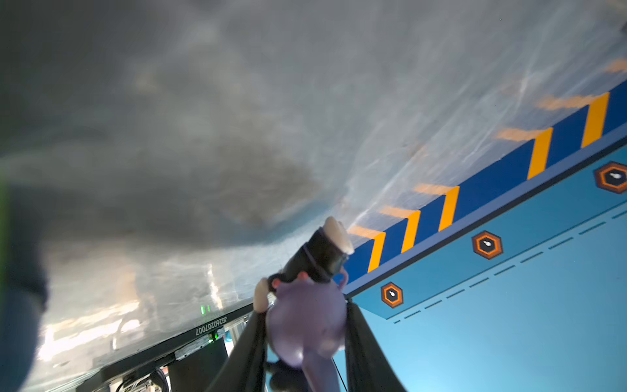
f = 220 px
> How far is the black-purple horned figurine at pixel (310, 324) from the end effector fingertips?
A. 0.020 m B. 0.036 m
A
